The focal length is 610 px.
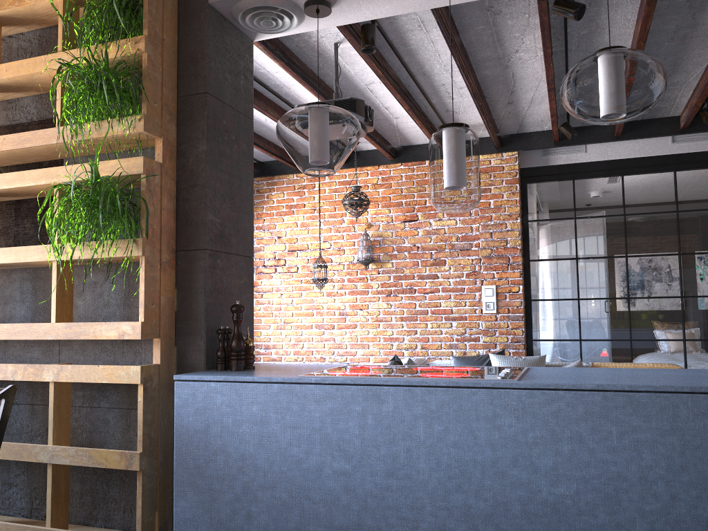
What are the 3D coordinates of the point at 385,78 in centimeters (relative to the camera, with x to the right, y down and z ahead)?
(21, -125, 401)

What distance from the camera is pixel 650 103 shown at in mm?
2160

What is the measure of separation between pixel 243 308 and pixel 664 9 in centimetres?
285

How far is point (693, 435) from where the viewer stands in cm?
173

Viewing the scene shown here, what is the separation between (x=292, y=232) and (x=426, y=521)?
15.4 ft

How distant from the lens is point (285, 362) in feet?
20.9

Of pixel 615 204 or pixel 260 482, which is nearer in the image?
pixel 260 482

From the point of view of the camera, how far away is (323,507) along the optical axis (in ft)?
6.85

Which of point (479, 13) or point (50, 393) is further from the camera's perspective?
point (479, 13)

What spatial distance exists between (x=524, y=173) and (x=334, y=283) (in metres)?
2.15

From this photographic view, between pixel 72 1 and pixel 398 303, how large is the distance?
3.99 meters

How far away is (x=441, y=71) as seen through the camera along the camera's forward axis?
13.8ft

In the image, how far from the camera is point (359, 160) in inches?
243

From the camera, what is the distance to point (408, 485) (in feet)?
6.54

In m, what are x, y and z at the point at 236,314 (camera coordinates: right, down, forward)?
(-0.47, 0.18, 2.48)

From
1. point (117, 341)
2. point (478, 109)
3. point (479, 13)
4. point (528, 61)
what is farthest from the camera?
point (478, 109)

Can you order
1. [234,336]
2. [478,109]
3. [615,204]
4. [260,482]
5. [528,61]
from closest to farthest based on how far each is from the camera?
[260,482], [234,336], [528,61], [478,109], [615,204]

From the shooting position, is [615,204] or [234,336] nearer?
[234,336]

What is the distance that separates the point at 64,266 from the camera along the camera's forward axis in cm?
261

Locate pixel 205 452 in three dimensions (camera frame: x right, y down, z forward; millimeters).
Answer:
(-546, 673, 2255)

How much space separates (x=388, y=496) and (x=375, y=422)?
0.79 ft

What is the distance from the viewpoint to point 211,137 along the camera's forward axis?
103 inches

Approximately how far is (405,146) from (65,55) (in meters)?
3.85
